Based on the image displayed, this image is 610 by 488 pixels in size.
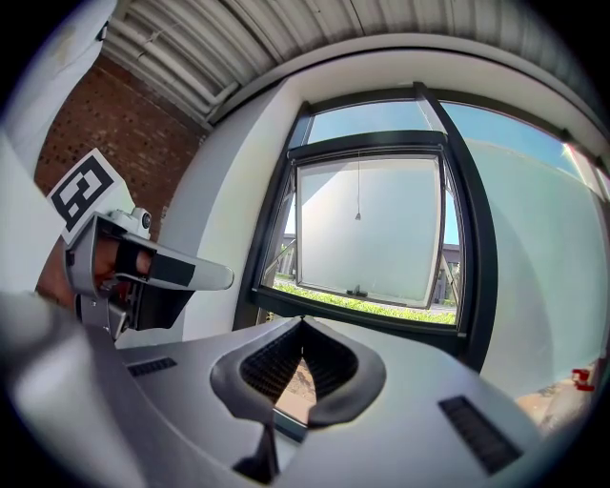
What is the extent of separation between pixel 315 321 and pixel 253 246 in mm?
647

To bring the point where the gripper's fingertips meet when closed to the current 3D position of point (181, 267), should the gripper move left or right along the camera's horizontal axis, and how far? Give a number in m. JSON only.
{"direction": "left", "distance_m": 0.097}

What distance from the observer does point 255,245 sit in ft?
2.25

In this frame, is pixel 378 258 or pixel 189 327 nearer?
pixel 189 327

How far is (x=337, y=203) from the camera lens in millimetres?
803

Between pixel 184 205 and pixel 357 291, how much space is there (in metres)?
1.18

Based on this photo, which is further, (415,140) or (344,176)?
(344,176)

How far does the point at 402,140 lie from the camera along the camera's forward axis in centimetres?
50.1

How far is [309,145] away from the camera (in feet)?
2.43

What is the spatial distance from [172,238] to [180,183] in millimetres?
834

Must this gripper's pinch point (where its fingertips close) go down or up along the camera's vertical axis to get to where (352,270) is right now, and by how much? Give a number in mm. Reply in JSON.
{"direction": "down", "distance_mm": 87}

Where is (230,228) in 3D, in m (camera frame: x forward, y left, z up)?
(0.576, 0.319, 0.076)

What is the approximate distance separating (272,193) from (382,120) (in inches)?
34.98

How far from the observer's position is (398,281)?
684 millimetres

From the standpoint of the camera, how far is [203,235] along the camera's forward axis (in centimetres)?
47.1

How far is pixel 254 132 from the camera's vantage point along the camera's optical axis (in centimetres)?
60.1

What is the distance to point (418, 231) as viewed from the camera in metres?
0.61

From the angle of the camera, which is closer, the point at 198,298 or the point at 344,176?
the point at 198,298

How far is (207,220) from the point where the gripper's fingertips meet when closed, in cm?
53.9

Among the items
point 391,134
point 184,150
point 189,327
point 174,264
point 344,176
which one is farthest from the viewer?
point 184,150

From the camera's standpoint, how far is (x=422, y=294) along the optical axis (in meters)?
0.62

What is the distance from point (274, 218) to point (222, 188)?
0.29m

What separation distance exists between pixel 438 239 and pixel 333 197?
0.60 m

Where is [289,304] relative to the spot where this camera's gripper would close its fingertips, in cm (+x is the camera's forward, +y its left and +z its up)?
(44.8, 5.5, -18.2)

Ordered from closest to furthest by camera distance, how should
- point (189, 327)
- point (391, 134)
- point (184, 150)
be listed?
point (189, 327) → point (391, 134) → point (184, 150)

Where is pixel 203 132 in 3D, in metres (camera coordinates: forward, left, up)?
(1.217, 1.179, 1.321)

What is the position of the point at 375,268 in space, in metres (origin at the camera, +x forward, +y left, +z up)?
(0.742, -0.386, -0.122)
